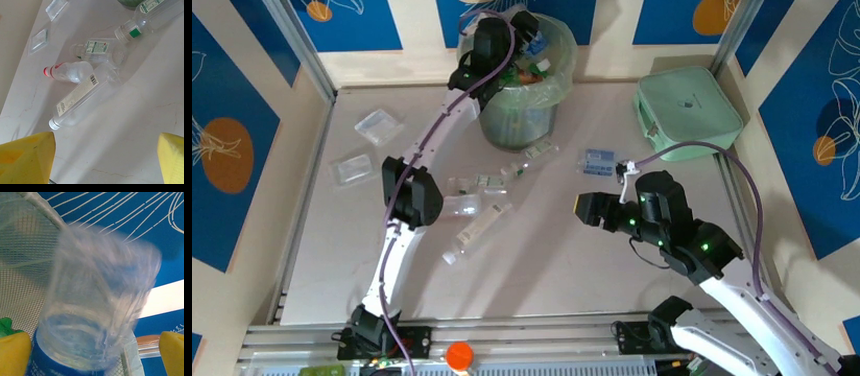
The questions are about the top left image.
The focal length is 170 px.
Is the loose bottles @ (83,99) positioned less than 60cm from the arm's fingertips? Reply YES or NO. YES
